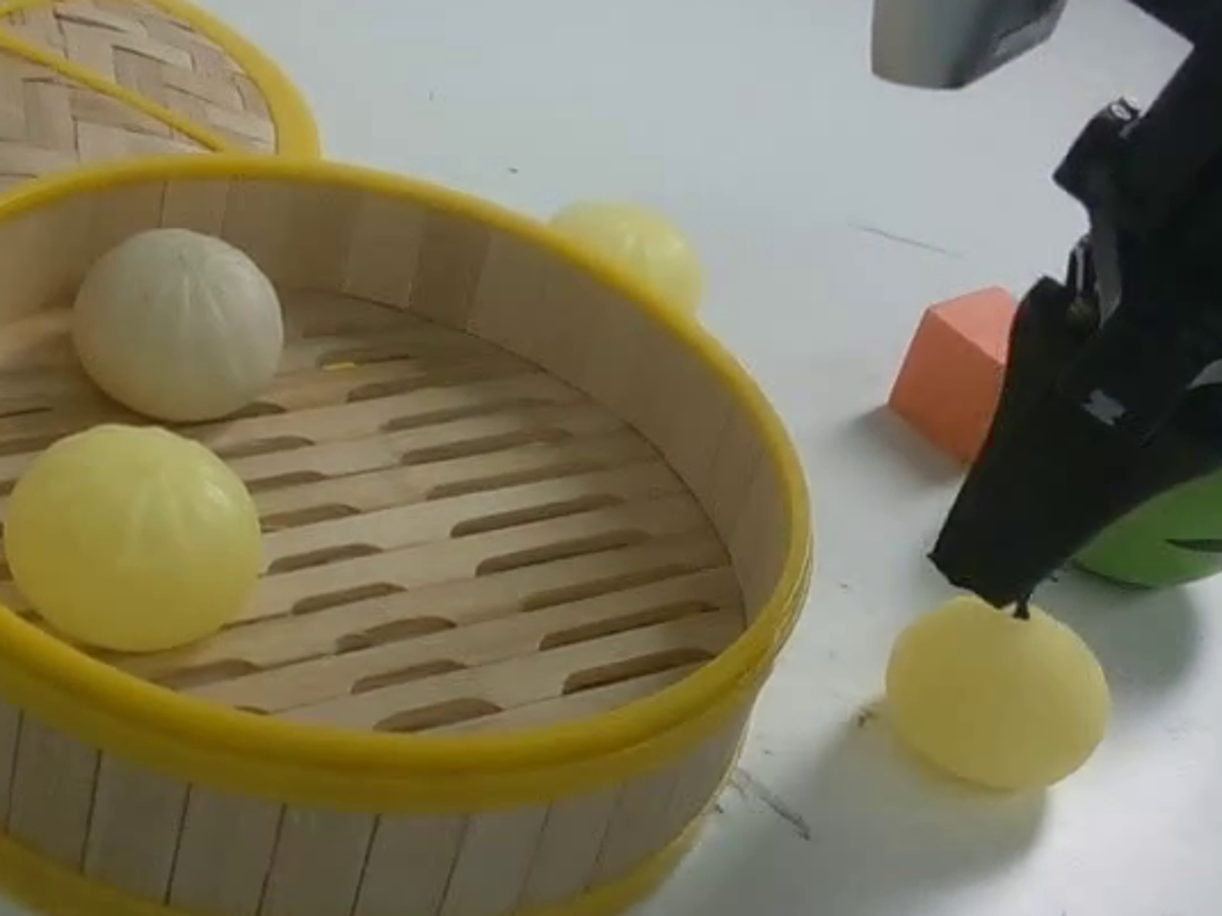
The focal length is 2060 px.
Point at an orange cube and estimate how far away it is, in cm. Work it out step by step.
Location: (955, 371)
Edges: (929, 441), (978, 291)
Apparent size = sqrt((978 - 929)^2 + (441 - 291)^2) = 158 px
Real size: about 4.8 cm
Distance from the camera = focal length * real size / apparent size = 2060 * 4.8 / 158 = 62.6 cm
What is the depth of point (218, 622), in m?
0.45
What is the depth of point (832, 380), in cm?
67.6
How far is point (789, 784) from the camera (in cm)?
51.7
